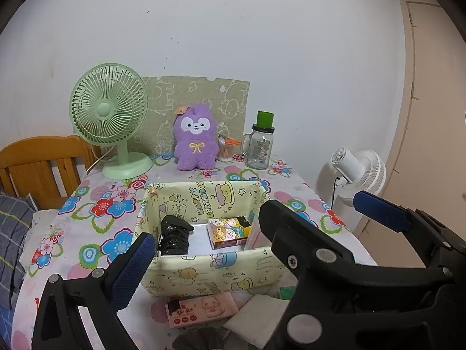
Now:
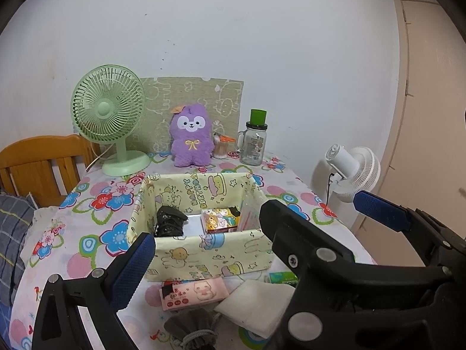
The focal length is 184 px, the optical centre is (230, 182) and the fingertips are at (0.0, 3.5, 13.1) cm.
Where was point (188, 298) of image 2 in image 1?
[196, 315]
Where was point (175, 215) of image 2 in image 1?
[181, 226]
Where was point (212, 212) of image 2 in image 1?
[220, 222]
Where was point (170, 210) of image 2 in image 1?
[175, 220]
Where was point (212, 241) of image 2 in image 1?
[223, 261]
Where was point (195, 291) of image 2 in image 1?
[203, 308]
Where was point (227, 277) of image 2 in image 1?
[236, 292]
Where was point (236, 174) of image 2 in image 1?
[245, 182]
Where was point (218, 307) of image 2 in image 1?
[227, 323]
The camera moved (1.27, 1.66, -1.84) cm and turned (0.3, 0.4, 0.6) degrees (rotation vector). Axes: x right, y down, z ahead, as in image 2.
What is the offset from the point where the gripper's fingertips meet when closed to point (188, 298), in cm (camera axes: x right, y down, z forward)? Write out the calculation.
In image 1: (196, 315)
Lens distortion: too large to triangulate
Depth ≈ 20.1 cm
Right of the camera ≈ -5.5 cm
Down from the camera ≈ 15.3 cm
From the fingertips = (right, down, depth) − fingertips = (-5.5, 15.3, 20.1) − (0.0, 3.5, 13.1) = (-5.5, 11.8, 7.0) cm
If I closed now, would that point be between the fingertips? no
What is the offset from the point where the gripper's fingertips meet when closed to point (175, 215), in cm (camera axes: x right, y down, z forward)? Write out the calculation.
In image 1: (181, 226)
Lens distortion: small
Without the rotation = (181, 226) rotated by (-0.3, -0.4, -0.6) degrees = (180, 228)
Shift in y = 228 − 215 = 13 px
Pixels from centre = 228 − 182 = 46 px
Depth = (focal length × move down − pixels from centre × move ahead) ÷ shift = (184 × 1.66 − 46 × (-1.84)) ÷ 13 = (305.44 − (-84.64)) ÷ 13 = 390.08 ÷ 13 = 30.0 cm
Right of the camera ≈ -9.2 cm
Down from the camera ≈ 5.7 cm
From the fingertips = (right, down, depth) − fingertips = (-9.2, 5.7, 30.0) − (0.0, 3.5, 13.1) = (-9.2, 2.2, 16.9) cm
If I closed now, would that point be between the fingertips? no
